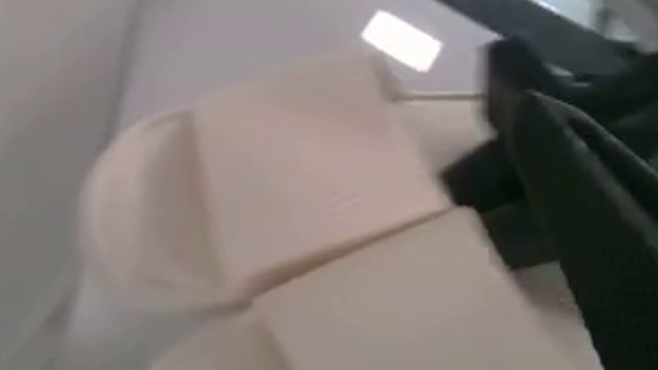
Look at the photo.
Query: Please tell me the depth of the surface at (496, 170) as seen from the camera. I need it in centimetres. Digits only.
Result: 27.6
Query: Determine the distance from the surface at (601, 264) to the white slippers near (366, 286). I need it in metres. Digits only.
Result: 0.142
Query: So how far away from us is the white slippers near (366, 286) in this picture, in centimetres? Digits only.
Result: 25.0
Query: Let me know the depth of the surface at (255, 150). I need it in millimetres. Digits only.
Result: 270
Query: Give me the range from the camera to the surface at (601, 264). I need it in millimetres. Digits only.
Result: 111
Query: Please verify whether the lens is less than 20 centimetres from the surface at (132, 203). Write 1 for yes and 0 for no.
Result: 0
